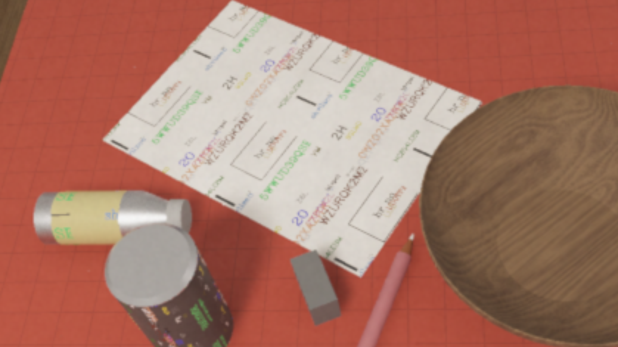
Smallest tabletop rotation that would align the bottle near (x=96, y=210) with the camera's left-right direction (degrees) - 4 degrees
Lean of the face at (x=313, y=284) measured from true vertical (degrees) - 90 degrees
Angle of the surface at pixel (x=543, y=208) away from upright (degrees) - 90 degrees
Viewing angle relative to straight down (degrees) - 36 degrees
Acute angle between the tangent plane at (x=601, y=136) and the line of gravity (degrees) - 48 degrees
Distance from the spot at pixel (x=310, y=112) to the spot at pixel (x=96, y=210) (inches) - 8.6 inches
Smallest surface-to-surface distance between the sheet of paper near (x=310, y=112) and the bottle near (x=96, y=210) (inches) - 1.1 inches
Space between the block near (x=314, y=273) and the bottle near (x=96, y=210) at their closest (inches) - 4.0 inches
